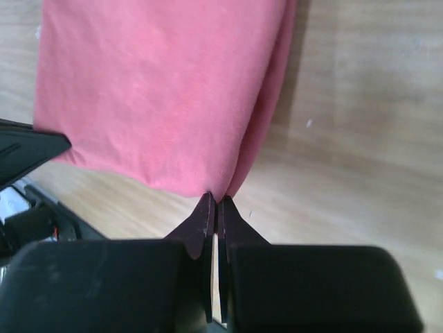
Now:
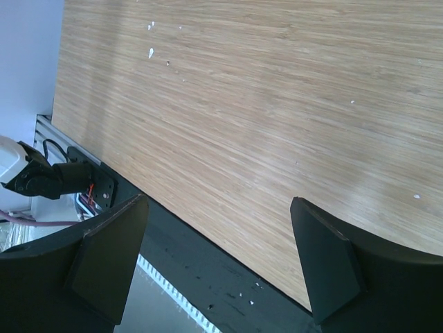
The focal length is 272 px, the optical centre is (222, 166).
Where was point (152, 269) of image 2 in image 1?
hidden
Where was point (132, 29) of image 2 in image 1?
[27, 41]
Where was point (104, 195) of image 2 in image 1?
[69, 240]
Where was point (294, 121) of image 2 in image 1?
hidden
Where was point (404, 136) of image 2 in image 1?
[404, 178]
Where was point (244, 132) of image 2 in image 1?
hidden
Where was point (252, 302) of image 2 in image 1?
out of view
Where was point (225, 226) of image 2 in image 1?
hidden
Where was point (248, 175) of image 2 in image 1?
hidden
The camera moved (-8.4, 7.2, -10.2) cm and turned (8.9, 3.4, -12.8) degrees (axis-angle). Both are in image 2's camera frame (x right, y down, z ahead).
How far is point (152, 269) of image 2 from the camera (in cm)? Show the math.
Same point in image 1: hidden, so can't triangulate
Depth ≈ 45.8 cm
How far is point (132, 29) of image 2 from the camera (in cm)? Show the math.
Same point in image 1: (27, 41)
Lens distortion: small
Corrected for the turn = (27, 41) rotated by (-8.9, -3.4, 12.8) degrees = (44, 45)
Parallax in x = 44 - 132 = -88 px
Pixels from centre = 44 - 222 = -178 px
Depth = (focal length * move right - pixels from centre * move ahead) / parallax = (272 * (-8.4) - (-178) * (-10.2)) / (-88) = (-2284.8 - 1815.6) / (-88) = -4100.4 / (-88) = 46.6 cm
